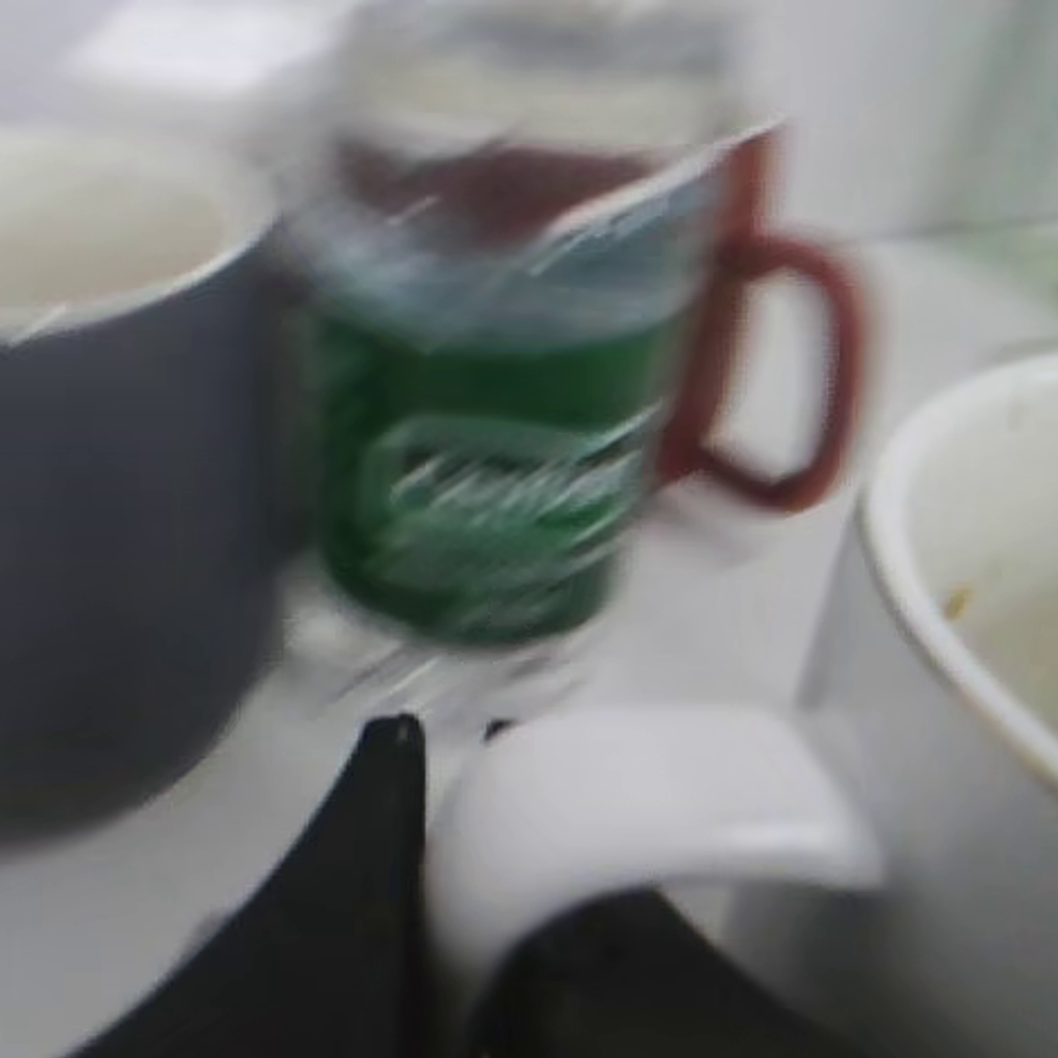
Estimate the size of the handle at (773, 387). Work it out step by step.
Actual size ≈ 5.0 cm
Opposite edges: (743, 496), (813, 246)
Apparent size = sqrt((813 - 743)^2 + (496 - 246)^2) = 260 px
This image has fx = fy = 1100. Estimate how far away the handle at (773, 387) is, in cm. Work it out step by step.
Depth = focal length * actual size / apparent size = 1100 * 5.0 / 260 = 21.2 cm
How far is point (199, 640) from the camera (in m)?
0.178
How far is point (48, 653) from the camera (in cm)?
14.8
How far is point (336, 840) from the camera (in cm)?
9.1
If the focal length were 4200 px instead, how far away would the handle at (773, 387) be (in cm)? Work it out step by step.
Depth = focal length * actual size / apparent size = 4200 * 5.0 / 260 = 80.8 cm
